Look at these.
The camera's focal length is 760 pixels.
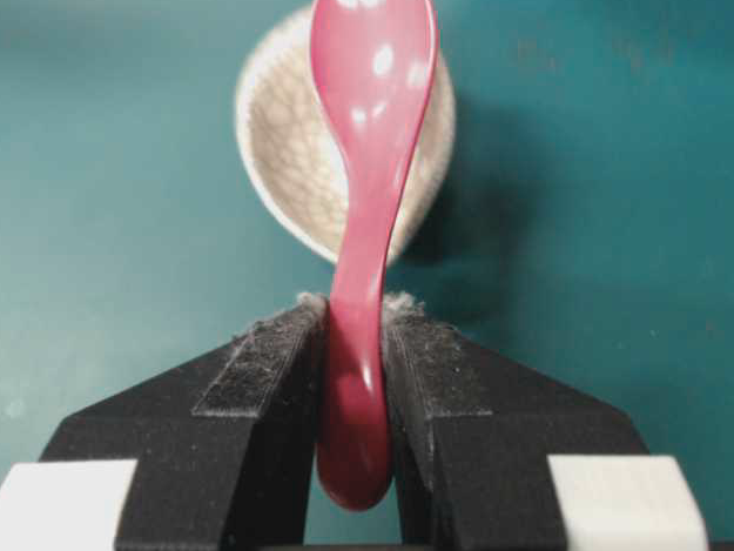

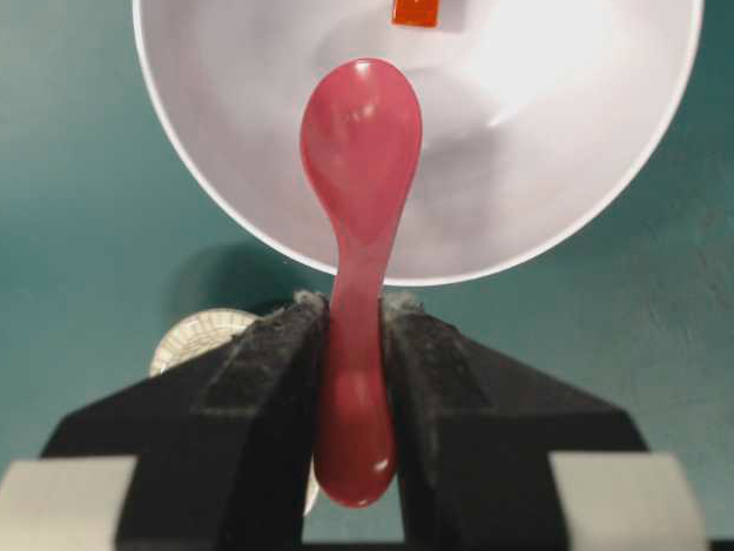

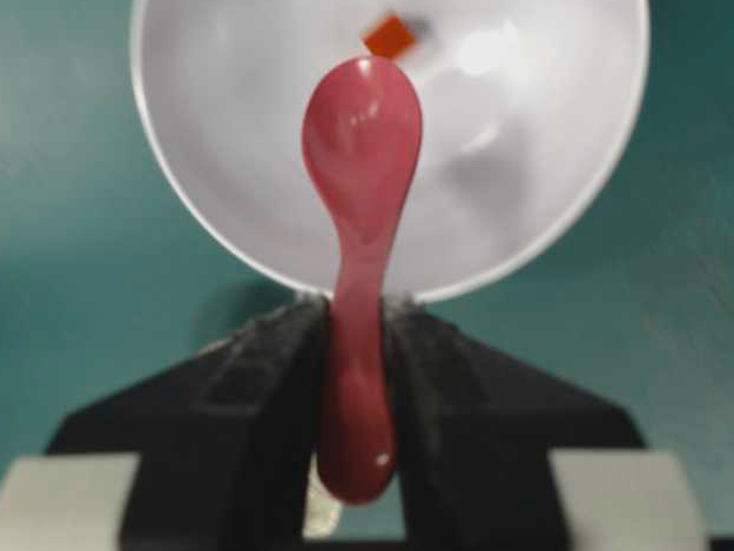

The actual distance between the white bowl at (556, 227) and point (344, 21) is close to 11.3 cm.
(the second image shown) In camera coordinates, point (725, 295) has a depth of 28.0 cm.
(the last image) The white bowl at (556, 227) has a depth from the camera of 22.3 cm.
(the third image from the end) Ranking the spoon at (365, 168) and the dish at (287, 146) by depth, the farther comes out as the dish.
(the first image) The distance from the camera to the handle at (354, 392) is 13.5 cm.
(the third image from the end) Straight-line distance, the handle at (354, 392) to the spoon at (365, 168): 4.7 cm.
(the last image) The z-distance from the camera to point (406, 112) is 17.1 cm.
